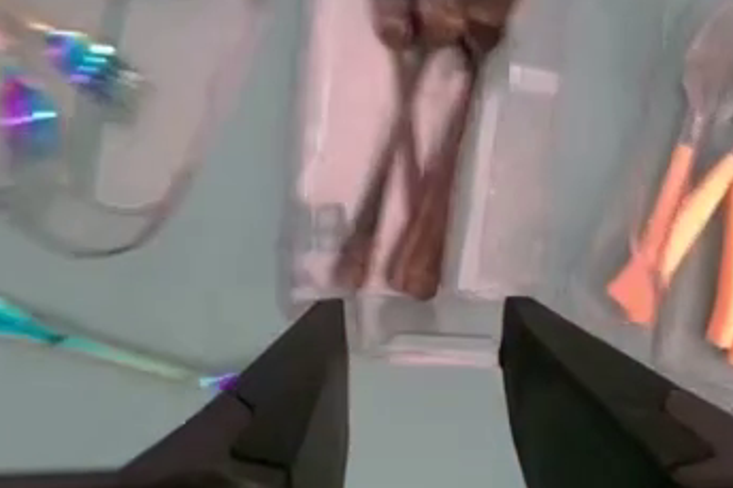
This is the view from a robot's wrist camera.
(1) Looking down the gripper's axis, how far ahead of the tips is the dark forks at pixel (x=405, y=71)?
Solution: Ignoring sideways offset, the dark forks at pixel (x=405, y=71) are ahead of the fingertips along the gripper's pointing direction by 302 mm.
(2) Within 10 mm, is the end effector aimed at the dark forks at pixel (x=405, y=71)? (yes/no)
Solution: No
